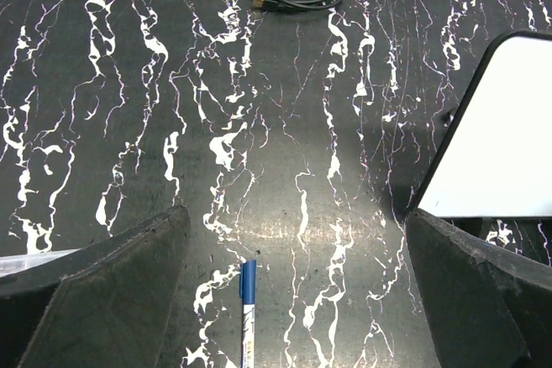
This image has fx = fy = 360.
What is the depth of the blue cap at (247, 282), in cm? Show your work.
True size ≈ 4.1 cm
Edge pixels: (247, 304), (248, 260)
Apparent size = √((248 − 247)² + (304 − 260)²) = 44 px
Distance from the camera = focal length × true size / apparent size = 360 × 4.1 / 44 = 33.5 cm
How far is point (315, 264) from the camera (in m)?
0.379
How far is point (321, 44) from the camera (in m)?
0.457
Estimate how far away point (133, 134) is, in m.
0.368
